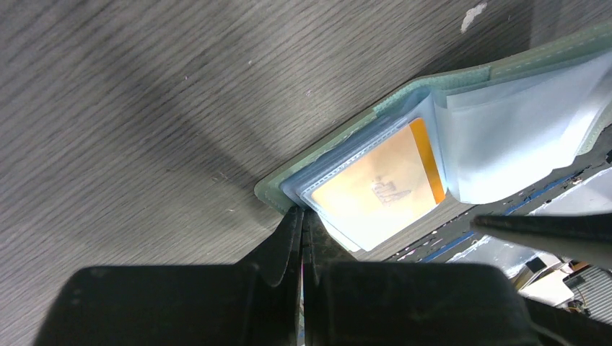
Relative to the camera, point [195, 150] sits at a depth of ten centimetres.
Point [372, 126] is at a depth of twelve centimetres.
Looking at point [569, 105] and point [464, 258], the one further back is point [464, 258].
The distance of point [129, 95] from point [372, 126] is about eight centimetres.
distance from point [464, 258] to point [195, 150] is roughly thirty-six centimetres
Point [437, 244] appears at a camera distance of thirty centimetres.
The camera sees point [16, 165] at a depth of eight centimetres.
